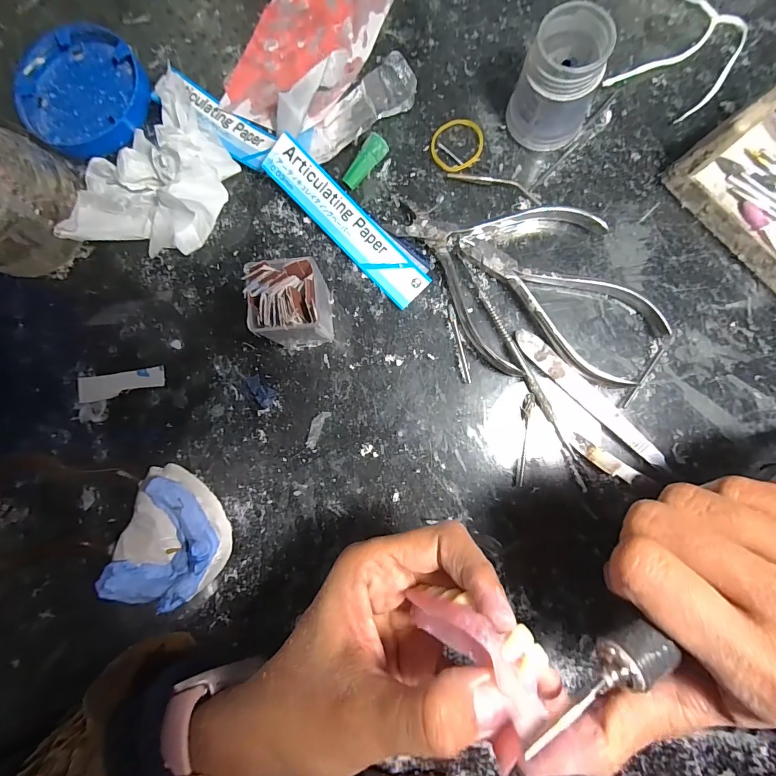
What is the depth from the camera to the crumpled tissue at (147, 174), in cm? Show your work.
Edges: (170, 67), (80, 241)
Physical size across the line of sight ≈ 11.5 cm
Apparent size = √((170 − 80)² + (241 − 67)²) = 196 px
Focal length ≈ 400 px
Distance = focal length × physical size ÷ apparent size = 400 × 11.5 ÷ 196 = 23.5 cm
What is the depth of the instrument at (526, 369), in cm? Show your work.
Edges: (465, 261), (588, 490)
Physical size across the line of sight ≈ 14.6 cm
Apparent size = √((588 − 465)² + (490 − 261)²) = 260 px
Distance = focal length × physical size ÷ apparent size = 400 × 14.6 ÷ 260 = 22.5 cm
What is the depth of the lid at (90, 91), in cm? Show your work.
Edges: (12, 91), (151, 91)
Physical size across the line of sight ≈ 8.9 cm
Apparent size = 151 − 12 = 139 px
Distance = focal length × physical size ÷ apparent size = 400 × 8.9 ÷ 139 = 25.6 cm
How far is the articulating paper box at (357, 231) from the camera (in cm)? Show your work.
Edges: (272, 147), (419, 294)
Physical size across the line of sight ≈ 12.1 cm
Apparent size = √((419 − 272)² + (294 − 147)²) = 208 px
Distance = focal length × physical size ÷ apparent size = 400 × 12.1 ÷ 208 = 23.3 cm
